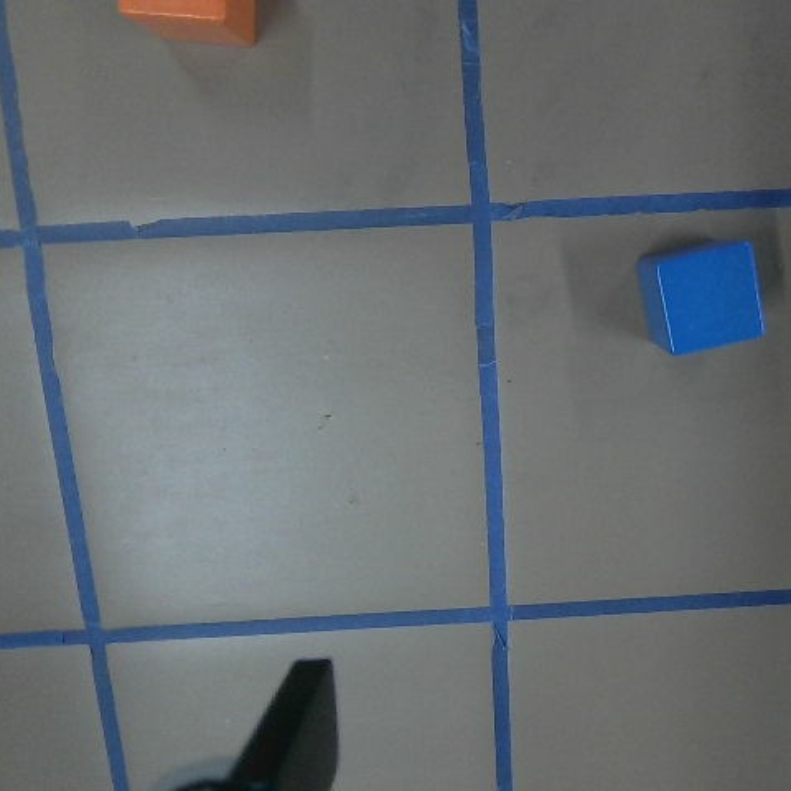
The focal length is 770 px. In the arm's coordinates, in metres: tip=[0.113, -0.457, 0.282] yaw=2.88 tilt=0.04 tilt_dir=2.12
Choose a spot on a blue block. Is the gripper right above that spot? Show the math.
Blue block: pixel (702, 289)
Spot straight below the gripper: (512, 426)
Offset right in the picture: about 0.095 m
Offset up in the picture: about 0.077 m
Picture right, in the arm's axes = (cos(yaw), sin(yaw)) = (cos(2.88), sin(2.88)) = (-0.966, 0.259)
Picture up, in the arm's axes = (-sin(yaw), cos(yaw)) = (-0.259, -0.966)
Move = offset right * picture right + offset up * picture up = 0.095 * (-0.966, 0.259) + 0.077 * (-0.259, -0.966) = (-0.112, -0.050) m
Target = tip + move = (0.113, -0.457) + (-0.112, -0.050) = (0.001, -0.507) m
Distance to move = sqrt((-0.112)^2 + (-0.050)^2) = 0.123 m
Lined up (within 0.02 m)? 0.123 >= 0.02, so no
